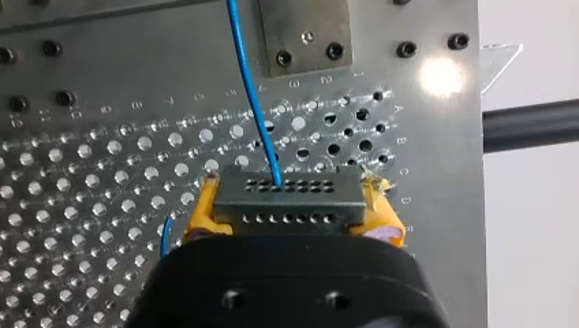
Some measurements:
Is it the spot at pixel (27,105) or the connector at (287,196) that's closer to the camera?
connector at (287,196)

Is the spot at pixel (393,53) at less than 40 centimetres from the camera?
yep

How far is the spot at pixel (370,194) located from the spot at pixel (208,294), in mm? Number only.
67

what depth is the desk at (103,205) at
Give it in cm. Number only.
28.3

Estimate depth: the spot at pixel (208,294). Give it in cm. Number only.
7.5

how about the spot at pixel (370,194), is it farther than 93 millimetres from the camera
yep

